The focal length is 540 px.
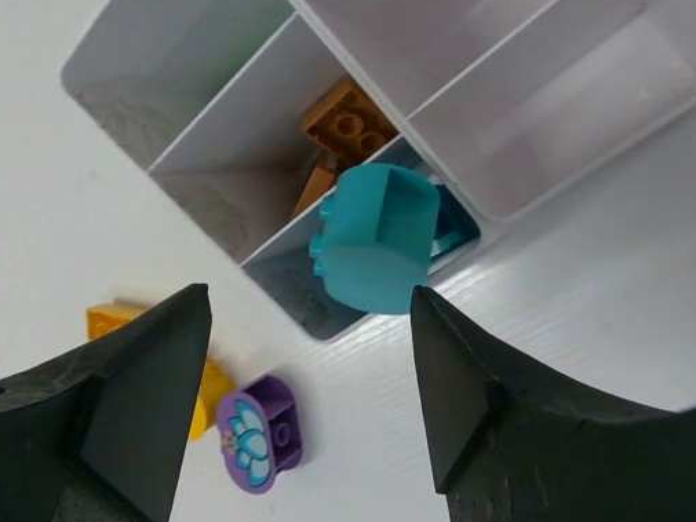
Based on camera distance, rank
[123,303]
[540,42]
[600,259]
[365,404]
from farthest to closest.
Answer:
[123,303] > [365,404] > [600,259] > [540,42]

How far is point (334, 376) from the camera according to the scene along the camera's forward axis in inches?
12.82

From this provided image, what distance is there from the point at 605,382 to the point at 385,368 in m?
0.11

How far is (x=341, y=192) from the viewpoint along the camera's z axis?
19.2cm

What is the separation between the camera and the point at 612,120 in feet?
0.78

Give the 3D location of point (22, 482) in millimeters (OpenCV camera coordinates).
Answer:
(-37, 25, 61)

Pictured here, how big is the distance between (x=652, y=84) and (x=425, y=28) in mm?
100

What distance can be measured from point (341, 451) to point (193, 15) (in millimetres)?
252

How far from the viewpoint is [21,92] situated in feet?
1.40

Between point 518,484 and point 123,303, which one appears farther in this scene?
point 123,303

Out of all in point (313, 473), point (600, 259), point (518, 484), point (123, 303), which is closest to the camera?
point (518, 484)

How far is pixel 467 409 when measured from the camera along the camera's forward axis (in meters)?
0.09

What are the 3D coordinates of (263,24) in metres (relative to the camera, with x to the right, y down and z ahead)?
(-0.039, -0.110, 0.243)

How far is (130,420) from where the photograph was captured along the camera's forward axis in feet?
0.30

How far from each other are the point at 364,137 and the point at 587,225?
4.35 inches

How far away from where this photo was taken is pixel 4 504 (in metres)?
0.06

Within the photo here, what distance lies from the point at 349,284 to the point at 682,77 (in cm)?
16.3

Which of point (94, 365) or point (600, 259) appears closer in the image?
point (94, 365)

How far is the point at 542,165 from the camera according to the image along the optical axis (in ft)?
0.83

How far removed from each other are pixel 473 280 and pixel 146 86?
18.4 centimetres

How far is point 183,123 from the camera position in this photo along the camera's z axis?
0.839 ft

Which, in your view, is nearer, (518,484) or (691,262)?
(518,484)

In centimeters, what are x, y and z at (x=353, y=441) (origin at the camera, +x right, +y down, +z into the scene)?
(0.3, 10.7, 32.7)
